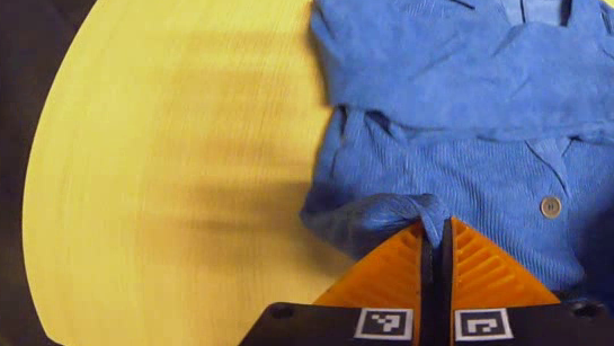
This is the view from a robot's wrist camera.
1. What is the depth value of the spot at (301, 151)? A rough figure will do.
13 in.
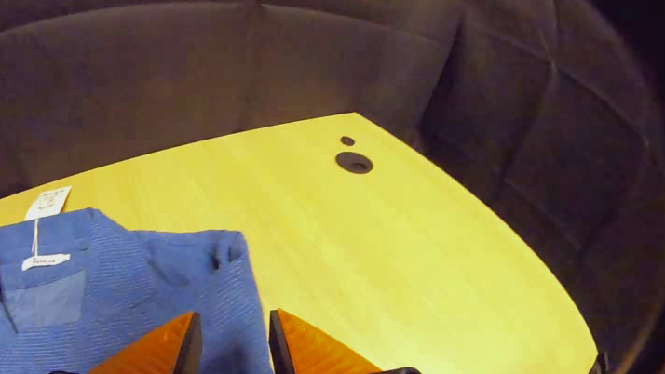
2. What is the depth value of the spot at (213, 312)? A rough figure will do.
7 in.
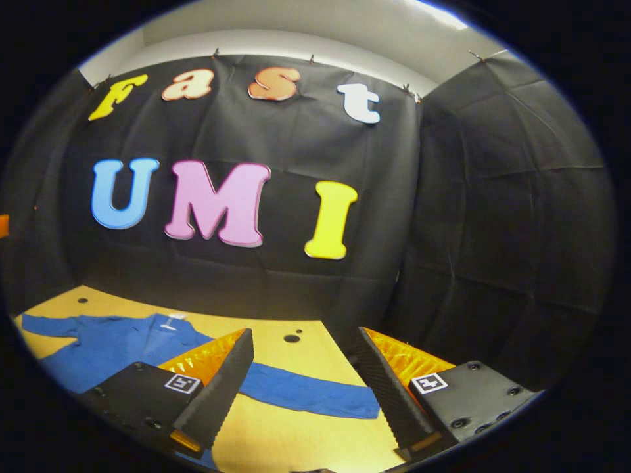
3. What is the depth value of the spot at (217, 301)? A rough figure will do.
27 in.
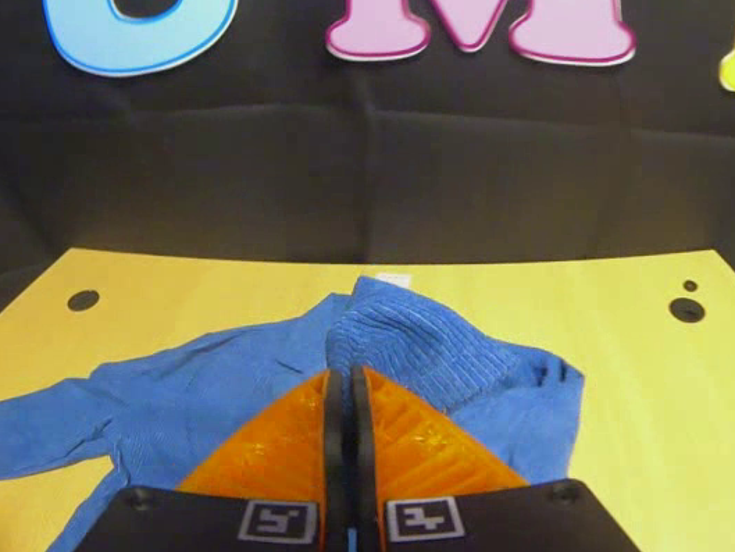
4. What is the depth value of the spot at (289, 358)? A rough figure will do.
18 in.
